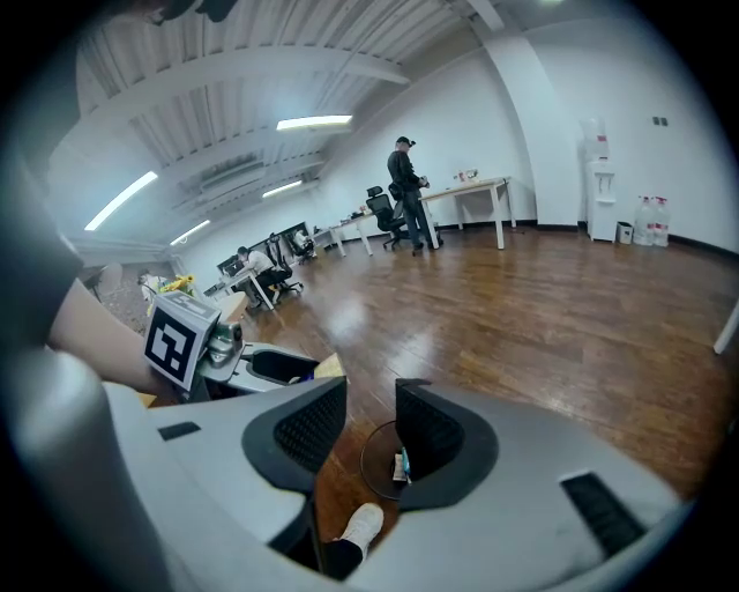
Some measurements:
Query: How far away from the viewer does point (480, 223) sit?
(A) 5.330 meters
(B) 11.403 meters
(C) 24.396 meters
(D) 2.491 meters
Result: D
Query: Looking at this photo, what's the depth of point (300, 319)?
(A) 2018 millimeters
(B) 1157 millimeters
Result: A
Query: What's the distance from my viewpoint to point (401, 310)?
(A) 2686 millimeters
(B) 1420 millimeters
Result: B
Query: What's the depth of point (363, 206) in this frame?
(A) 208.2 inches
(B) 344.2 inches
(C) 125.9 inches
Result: C
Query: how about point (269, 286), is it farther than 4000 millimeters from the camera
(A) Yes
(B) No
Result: B
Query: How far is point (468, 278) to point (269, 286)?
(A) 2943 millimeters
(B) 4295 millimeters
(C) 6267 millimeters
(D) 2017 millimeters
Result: A
